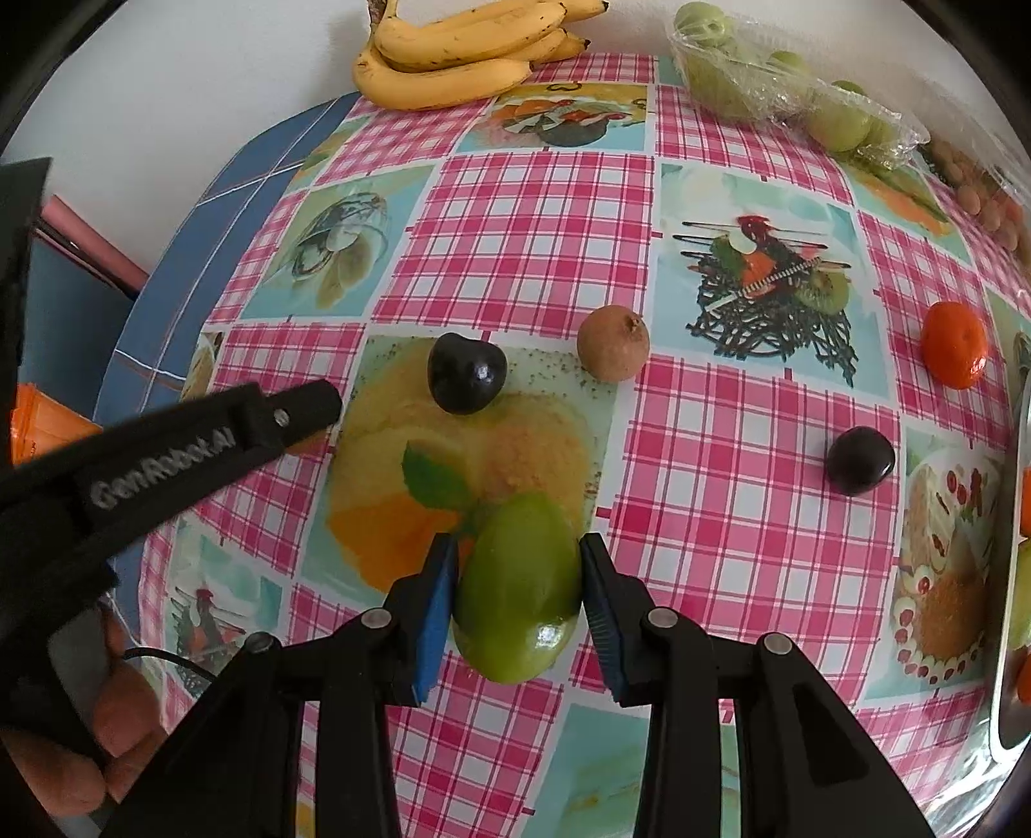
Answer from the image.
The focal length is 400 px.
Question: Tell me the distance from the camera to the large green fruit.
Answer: 9.0 cm.

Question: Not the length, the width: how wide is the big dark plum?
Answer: 2.8 cm.

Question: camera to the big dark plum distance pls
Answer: 13.2 cm.

